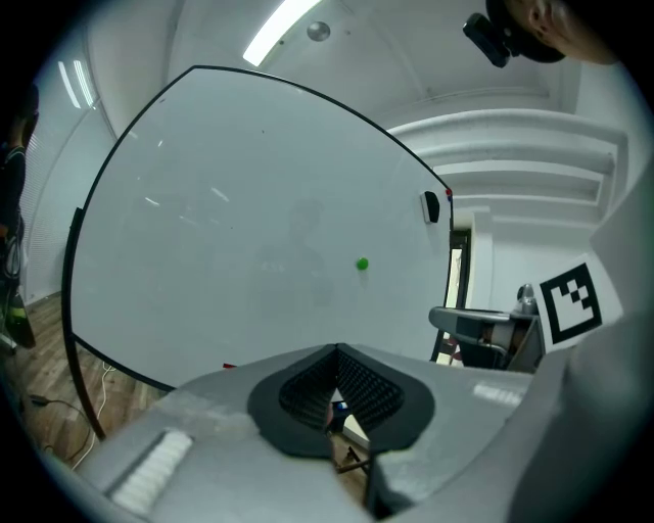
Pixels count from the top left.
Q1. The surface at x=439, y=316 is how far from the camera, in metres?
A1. 0.155 m, roughly.

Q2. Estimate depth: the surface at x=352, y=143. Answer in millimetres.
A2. Depth: 380 mm.

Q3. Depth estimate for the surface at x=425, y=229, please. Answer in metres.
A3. It's roughly 0.485 m from the lens.

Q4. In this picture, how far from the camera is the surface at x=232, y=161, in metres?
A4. Its depth is about 0.262 m.

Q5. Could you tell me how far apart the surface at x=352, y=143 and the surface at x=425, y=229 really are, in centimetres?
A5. About 37.1 cm.

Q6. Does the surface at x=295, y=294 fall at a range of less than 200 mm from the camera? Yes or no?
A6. No.

